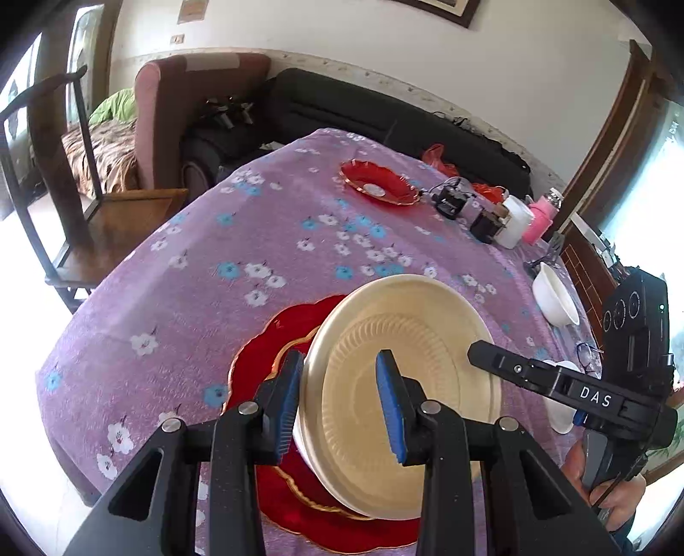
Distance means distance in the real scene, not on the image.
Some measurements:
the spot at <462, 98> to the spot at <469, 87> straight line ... 96 mm
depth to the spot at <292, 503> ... 126 mm
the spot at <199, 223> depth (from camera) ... 281 mm
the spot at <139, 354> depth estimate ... 165 mm
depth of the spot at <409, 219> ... 451 mm
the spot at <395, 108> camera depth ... 1278 mm
